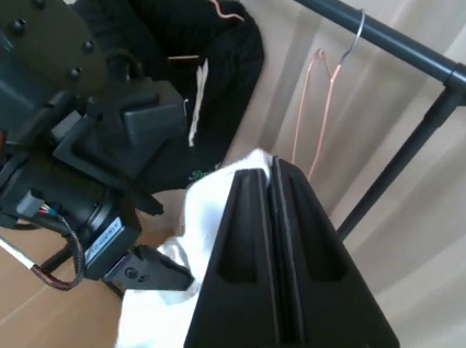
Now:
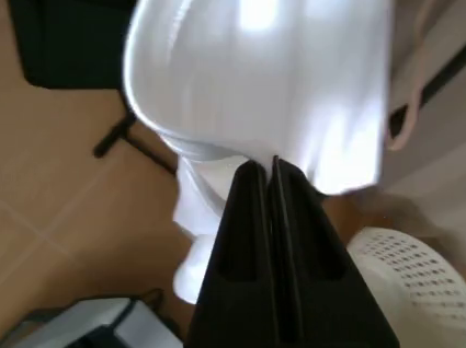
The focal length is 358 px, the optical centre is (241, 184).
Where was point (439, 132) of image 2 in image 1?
[375, 269]
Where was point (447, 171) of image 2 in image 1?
[387, 307]
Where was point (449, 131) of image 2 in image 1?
[383, 268]
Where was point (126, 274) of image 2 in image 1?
out of view
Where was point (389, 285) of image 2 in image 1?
out of view
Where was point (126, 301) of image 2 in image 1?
out of view
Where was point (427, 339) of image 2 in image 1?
out of view
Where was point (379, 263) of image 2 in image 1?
out of view
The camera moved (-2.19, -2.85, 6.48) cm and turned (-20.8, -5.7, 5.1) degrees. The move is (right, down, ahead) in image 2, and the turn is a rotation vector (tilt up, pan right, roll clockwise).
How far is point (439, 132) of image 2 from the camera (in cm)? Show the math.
Match in image 1: (375, 269)
Lens distortion: small
With the camera's turn undone = (375, 269) rotated by (20.8, 5.7, -5.1) degrees = (417, 124)
Parallax in x = 417 - 439 = -22 px
Pixels from centre = 417 - 241 = 176 px
Depth = (focal length · move right - pixels from centre · move ahead) / parallax = (358 · (-2.19) - 176 · 6.48) / (-22) = (-784.02 - 1140.48) / (-22) = -1924.5 / (-22) = 87.5 cm
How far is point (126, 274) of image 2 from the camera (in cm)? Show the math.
Match in image 1: out of view, so can't triangulate
Estimated depth ≈ 122.1 cm
